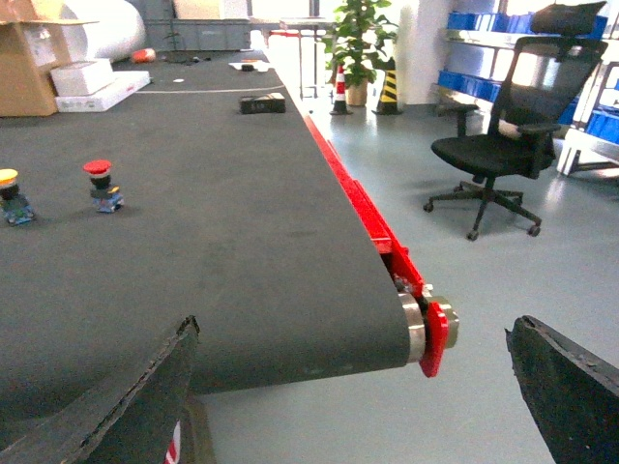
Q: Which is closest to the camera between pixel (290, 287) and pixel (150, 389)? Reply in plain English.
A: That would be pixel (150, 389).
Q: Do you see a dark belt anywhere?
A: Yes.
